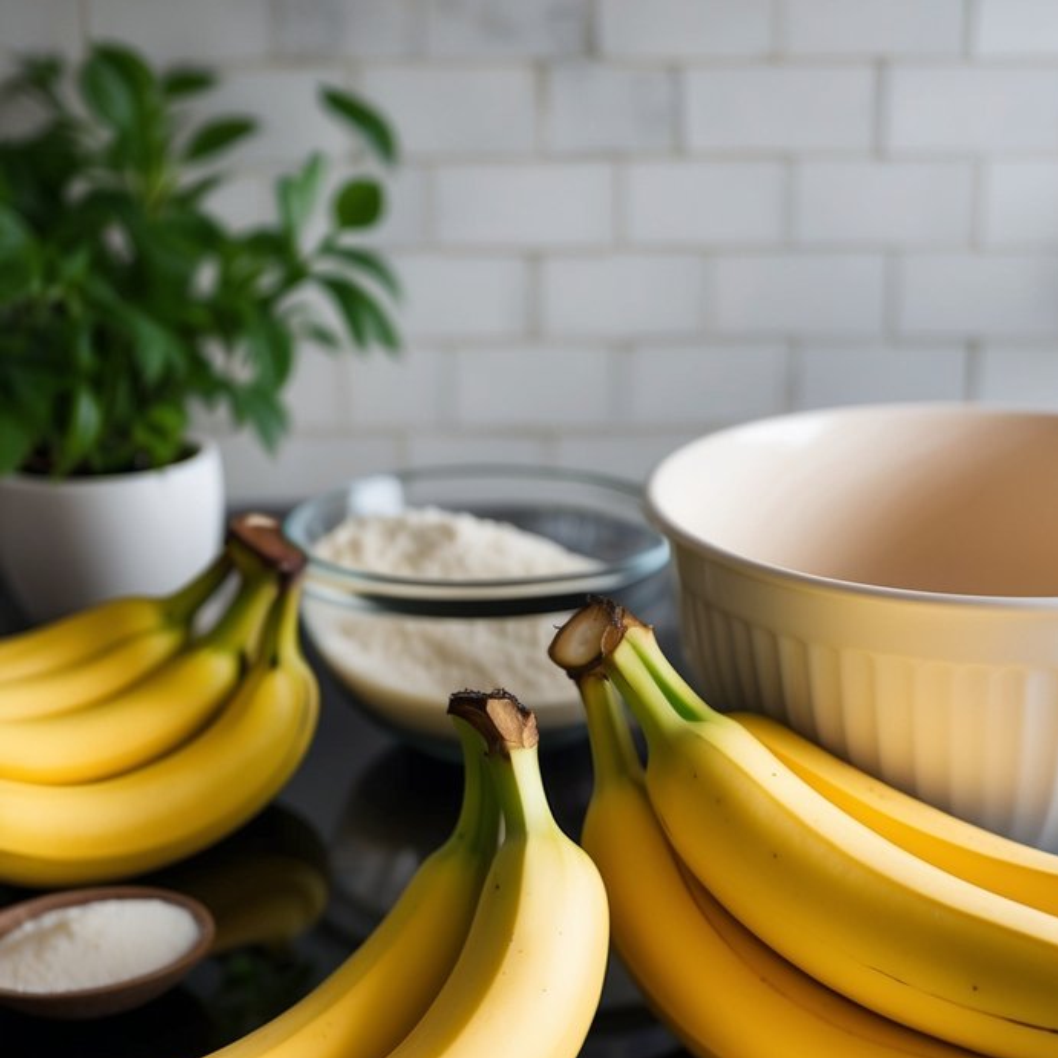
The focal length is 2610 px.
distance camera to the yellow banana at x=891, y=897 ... 62.7 cm.
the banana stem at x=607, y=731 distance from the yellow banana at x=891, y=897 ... 8.9 cm.
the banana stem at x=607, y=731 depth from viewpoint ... 66.8 cm.
